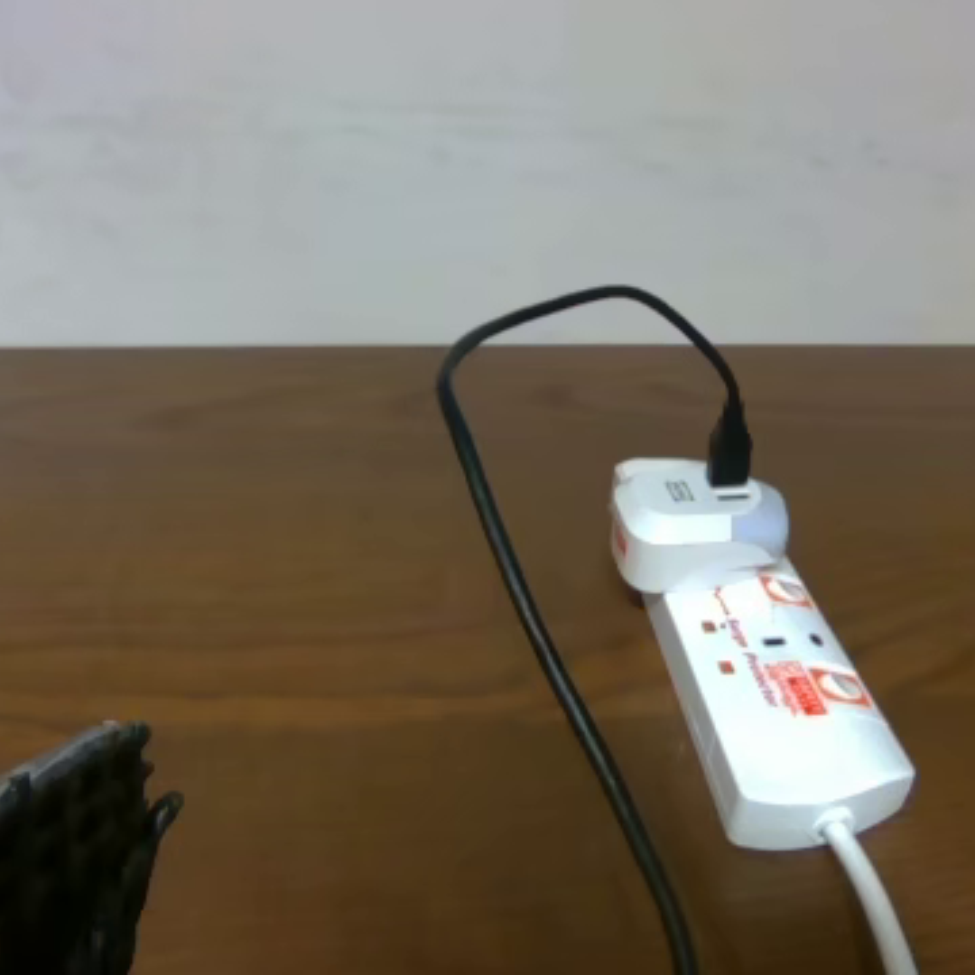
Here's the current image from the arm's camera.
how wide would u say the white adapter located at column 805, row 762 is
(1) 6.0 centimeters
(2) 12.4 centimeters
(1) 6.0 centimeters
